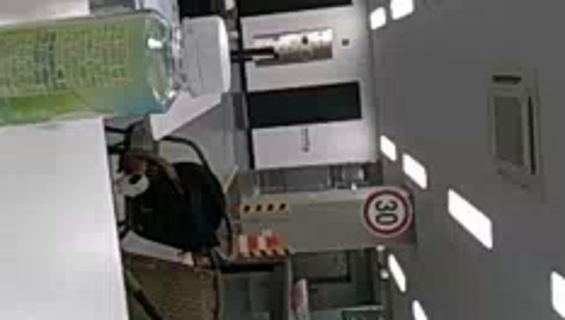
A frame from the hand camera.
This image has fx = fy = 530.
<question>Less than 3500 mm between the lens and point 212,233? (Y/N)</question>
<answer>Y.</answer>
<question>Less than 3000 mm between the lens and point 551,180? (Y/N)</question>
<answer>N.</answer>
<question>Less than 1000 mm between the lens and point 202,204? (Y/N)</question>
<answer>N.</answer>
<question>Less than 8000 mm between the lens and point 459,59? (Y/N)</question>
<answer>Y.</answer>
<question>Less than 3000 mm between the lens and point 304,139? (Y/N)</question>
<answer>N.</answer>
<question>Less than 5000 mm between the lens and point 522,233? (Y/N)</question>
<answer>Y.</answer>
